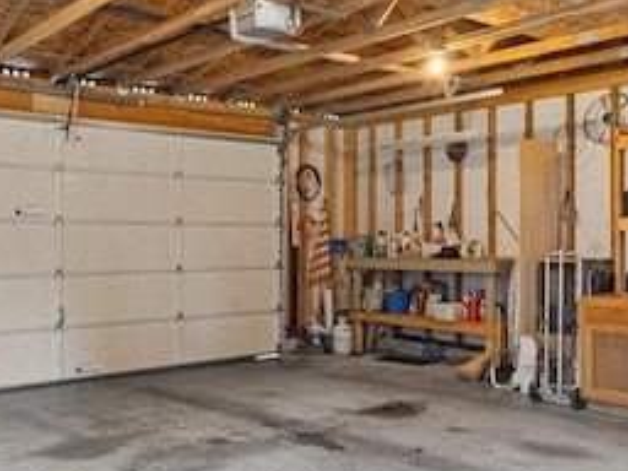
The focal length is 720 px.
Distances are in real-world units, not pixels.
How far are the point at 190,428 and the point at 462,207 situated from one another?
4.30 m

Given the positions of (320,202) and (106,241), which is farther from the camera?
(320,202)

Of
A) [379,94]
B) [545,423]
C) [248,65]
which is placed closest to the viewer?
[545,423]

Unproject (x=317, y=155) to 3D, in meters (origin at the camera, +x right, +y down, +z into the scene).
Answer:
(0.03, -1.02, 9.24)

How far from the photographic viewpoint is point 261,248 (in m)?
8.35

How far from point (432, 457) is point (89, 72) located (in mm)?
4759

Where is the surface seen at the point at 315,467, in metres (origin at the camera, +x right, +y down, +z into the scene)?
(0.00, 1.36, 4.19)

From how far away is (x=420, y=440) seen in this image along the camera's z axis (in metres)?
4.80

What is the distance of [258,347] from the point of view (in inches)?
326

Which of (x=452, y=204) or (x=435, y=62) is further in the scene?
(x=452, y=204)

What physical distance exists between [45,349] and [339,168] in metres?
4.36

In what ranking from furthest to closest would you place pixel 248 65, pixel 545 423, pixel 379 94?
pixel 379 94
pixel 248 65
pixel 545 423

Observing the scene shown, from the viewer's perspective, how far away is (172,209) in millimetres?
7555

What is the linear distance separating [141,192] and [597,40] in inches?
173

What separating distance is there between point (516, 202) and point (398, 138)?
1759 mm

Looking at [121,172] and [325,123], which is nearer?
[121,172]

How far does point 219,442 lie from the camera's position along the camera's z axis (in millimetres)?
4711

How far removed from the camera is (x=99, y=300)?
6.98 meters

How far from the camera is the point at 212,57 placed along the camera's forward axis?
236 inches

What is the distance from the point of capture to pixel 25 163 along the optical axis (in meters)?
6.54

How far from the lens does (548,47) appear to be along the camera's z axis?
18.9 ft

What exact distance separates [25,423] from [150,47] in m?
3.33

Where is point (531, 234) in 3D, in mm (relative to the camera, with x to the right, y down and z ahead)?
(1945, -9, 6594)
